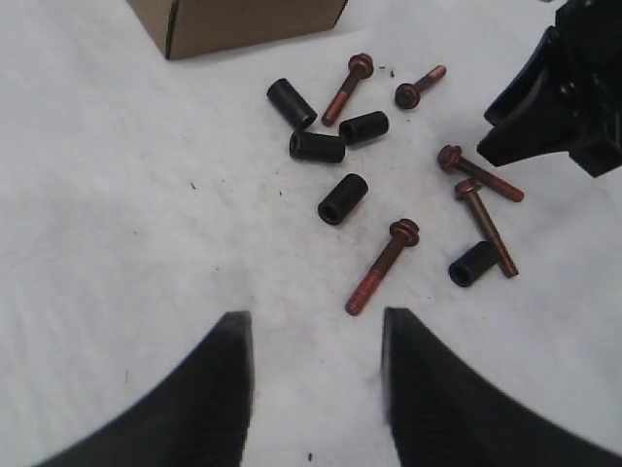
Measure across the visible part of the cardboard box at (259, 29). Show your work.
Actual size: about 14.2 cm
Opposite edges: (147, 29), (327, 29)
Apparent size = 327 - 147 = 180 px
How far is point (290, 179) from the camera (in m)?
0.32
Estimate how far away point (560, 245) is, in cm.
37.8
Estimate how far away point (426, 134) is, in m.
0.39
